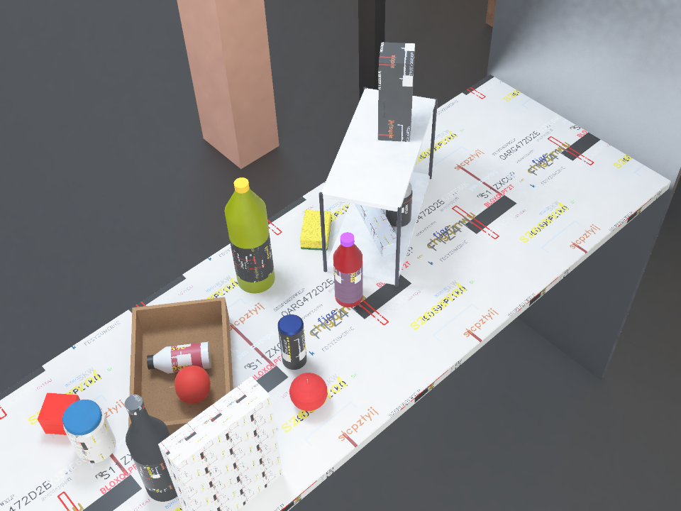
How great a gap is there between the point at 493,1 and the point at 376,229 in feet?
7.963

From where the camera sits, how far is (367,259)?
79.56 inches

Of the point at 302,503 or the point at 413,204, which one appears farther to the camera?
the point at 302,503

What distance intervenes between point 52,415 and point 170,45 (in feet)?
9.125

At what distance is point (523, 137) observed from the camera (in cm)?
230.0

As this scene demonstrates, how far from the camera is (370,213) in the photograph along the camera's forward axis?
2.065 m

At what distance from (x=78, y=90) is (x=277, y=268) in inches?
91.23

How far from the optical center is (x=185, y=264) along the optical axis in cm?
324.4

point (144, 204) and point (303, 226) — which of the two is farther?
point (144, 204)

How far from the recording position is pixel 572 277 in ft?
8.827

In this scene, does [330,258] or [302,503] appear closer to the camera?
[330,258]

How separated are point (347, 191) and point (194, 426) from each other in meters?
0.631

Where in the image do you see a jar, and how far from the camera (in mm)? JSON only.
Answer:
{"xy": [89, 431], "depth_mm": 1623}

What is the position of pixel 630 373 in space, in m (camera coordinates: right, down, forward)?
(0.968, 0.394, 2.884)

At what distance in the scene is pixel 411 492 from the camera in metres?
2.629

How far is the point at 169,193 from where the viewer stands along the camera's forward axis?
3.492 meters

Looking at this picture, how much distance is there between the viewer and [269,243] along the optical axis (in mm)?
1897

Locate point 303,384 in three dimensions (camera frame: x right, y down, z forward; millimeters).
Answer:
(-73, 258, 1732)
